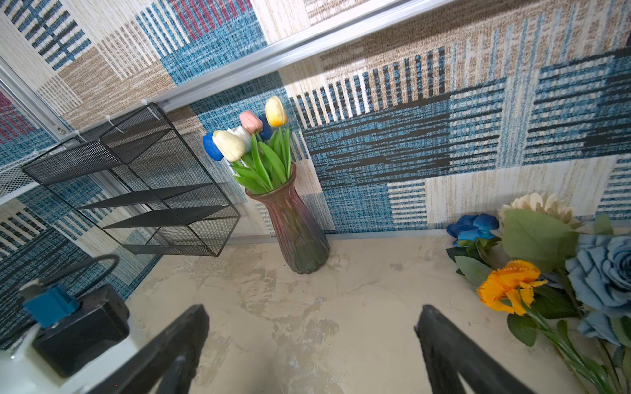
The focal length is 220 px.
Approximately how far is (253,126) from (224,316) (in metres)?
0.38

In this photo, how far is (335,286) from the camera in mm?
439

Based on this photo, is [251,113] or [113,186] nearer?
[251,113]

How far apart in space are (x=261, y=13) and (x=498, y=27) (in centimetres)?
31.8

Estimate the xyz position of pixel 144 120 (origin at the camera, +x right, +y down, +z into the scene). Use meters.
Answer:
(-0.340, -0.140, 0.449)

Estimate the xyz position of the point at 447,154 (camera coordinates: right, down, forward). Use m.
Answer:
(0.238, -0.066, 0.391)

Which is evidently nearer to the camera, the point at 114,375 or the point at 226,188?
the point at 114,375

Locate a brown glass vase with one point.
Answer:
(290,228)

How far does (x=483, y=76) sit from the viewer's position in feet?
1.03

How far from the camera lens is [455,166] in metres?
0.40

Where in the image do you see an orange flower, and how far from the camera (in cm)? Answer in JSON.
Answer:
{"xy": [508, 283], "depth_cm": 27.1}

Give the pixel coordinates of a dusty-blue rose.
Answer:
(604, 266)

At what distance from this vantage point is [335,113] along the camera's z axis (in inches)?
15.71

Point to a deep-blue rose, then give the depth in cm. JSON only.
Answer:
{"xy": [472, 227], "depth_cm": 37.0}

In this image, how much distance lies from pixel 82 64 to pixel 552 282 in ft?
2.87

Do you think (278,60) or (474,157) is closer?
(278,60)

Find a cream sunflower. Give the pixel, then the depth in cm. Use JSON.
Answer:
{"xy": [536, 204], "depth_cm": 30.5}

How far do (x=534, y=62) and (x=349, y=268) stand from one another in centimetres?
40.9

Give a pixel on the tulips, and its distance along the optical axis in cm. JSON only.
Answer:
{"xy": [252, 129], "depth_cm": 37.9}

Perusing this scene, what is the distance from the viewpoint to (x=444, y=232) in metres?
0.46

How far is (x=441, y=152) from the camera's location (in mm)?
392

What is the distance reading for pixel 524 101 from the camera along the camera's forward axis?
31.8 centimetres

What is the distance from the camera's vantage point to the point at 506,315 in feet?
1.03
